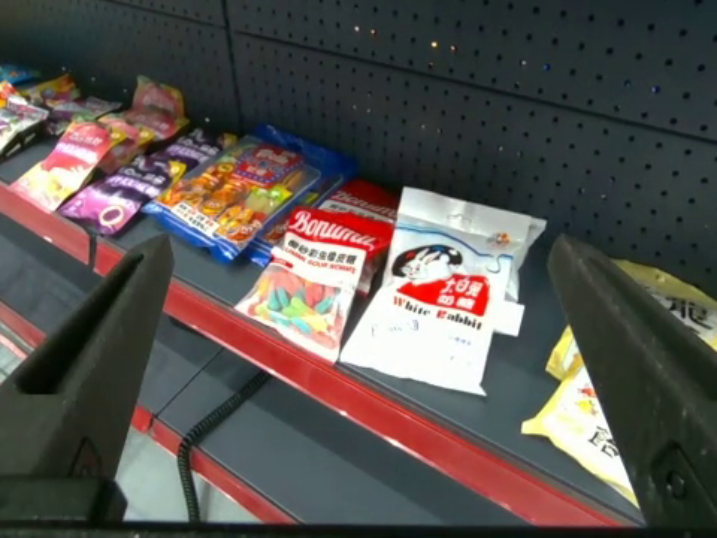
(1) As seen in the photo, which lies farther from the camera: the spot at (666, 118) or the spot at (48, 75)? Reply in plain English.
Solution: I'd go with the spot at (48, 75).
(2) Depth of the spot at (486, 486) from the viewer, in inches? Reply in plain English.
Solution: Roughly 17.3 in from the viewpoint.
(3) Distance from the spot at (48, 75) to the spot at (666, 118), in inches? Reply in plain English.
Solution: About 42.7 in apart.
